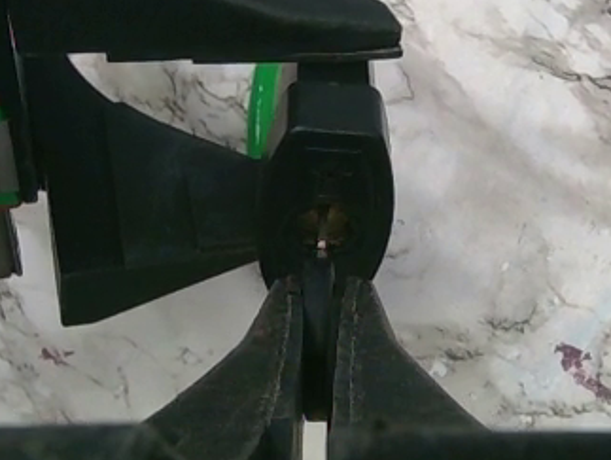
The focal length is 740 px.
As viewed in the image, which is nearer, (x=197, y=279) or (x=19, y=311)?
(x=197, y=279)

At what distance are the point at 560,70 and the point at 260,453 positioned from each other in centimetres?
25.3

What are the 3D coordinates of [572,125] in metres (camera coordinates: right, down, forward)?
(0.103, -0.040, 0.279)

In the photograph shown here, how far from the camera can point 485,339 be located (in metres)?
0.265

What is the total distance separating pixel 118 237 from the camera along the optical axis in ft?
0.630

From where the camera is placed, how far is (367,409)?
8.5 cm

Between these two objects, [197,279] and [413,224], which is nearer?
[197,279]

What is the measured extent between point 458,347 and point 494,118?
3.59 inches

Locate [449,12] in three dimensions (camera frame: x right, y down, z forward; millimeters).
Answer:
(61, -92, 306)

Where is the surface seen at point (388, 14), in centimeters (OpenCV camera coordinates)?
(1.9, -4.9, 16.4)

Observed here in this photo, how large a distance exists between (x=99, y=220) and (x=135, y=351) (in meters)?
0.116

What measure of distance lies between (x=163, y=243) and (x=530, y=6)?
0.192 meters

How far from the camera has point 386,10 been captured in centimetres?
16.5

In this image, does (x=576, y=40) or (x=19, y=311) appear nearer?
(x=576, y=40)

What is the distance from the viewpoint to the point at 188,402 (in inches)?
3.54

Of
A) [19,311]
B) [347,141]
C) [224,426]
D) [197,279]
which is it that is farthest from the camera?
[19,311]

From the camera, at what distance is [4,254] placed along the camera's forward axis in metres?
0.180

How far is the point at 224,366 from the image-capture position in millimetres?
101

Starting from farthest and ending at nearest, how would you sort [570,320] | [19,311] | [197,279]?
1. [19,311]
2. [570,320]
3. [197,279]

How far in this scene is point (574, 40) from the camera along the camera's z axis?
289 millimetres

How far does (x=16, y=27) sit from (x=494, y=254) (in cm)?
19.0

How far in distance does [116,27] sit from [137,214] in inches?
2.55

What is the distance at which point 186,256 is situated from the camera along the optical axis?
190mm
